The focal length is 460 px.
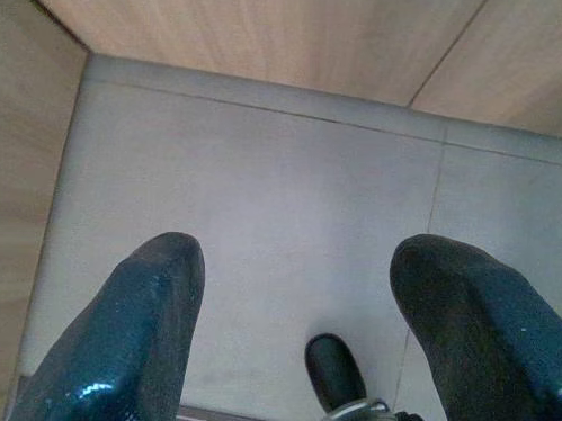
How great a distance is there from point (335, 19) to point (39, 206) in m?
0.461

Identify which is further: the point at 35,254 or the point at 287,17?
the point at 35,254

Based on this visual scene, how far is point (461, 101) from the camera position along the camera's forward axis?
598mm

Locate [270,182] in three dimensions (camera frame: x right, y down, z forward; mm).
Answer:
(-16, -42, 687)

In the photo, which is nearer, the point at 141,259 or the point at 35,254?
the point at 141,259

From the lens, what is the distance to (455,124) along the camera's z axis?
2.239 feet

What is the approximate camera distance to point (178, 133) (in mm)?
697

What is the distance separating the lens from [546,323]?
6.4 cm

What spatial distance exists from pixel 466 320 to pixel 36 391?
0.204 ft

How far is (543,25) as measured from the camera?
0.394 metres

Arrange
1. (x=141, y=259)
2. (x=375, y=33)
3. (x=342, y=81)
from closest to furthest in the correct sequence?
(x=141, y=259), (x=375, y=33), (x=342, y=81)

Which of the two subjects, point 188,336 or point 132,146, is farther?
point 132,146

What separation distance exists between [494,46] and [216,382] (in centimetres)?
56.1

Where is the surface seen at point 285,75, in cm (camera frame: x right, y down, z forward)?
(0.5, -18.6, 63.2)

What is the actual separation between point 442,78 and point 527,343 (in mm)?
531

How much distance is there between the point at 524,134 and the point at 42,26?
0.675 meters

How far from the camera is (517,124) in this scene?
644mm

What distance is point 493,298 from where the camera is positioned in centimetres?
6.8

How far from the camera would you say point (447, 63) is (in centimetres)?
50.0

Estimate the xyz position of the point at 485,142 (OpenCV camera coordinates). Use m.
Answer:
(0.301, -0.101, 0.678)

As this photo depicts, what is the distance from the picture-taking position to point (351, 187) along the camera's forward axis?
0.682m

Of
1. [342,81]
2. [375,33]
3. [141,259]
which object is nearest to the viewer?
[141,259]

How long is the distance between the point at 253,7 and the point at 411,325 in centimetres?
43.5
